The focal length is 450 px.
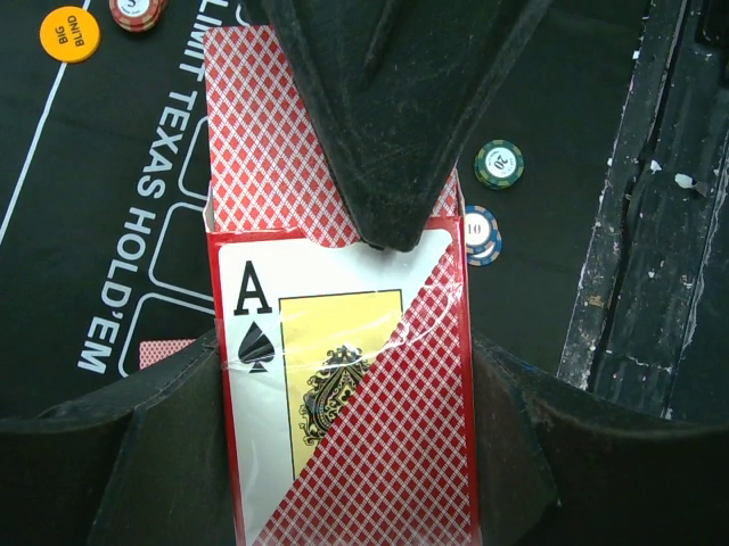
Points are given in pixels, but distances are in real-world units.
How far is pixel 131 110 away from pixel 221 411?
357 millimetres

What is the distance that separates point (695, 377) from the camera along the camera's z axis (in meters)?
0.377

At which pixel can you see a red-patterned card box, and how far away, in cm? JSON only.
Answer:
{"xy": [342, 444], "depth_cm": 11.1}

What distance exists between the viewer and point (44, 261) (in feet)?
1.187

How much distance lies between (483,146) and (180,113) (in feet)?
0.857

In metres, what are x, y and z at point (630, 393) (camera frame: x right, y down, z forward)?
(0.235, 0.100, 0.378)

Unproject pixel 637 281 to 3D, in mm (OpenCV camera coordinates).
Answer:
(246, 4, 387)

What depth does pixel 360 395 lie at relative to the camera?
11.1 cm

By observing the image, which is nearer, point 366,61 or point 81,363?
point 366,61

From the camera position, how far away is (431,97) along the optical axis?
83 millimetres

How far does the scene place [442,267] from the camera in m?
0.113

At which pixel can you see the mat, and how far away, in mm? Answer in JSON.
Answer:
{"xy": [114, 171], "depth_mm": 370}

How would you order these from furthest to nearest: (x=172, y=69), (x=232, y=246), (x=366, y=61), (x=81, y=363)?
(x=172, y=69) > (x=81, y=363) > (x=232, y=246) > (x=366, y=61)

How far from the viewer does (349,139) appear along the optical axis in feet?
0.284

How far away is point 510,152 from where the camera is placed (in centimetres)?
37.7

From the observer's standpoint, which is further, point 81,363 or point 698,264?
point 698,264

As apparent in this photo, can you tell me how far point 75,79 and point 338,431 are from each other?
16.14 inches

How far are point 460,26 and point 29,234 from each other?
1.330 feet

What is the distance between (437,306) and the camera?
0.371ft
